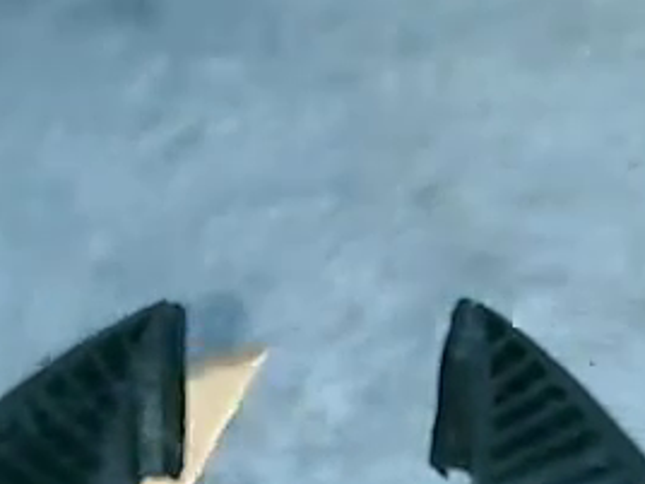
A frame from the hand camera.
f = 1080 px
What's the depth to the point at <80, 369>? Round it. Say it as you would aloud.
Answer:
Four inches
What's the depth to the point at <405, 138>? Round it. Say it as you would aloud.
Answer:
Seven inches
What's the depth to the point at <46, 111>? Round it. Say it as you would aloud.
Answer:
Six inches
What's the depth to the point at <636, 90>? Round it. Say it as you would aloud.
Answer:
Seven inches
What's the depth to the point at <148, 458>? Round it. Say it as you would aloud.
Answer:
Five inches
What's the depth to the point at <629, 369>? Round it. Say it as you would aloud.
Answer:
Seven inches
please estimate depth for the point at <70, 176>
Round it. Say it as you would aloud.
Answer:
Seven inches
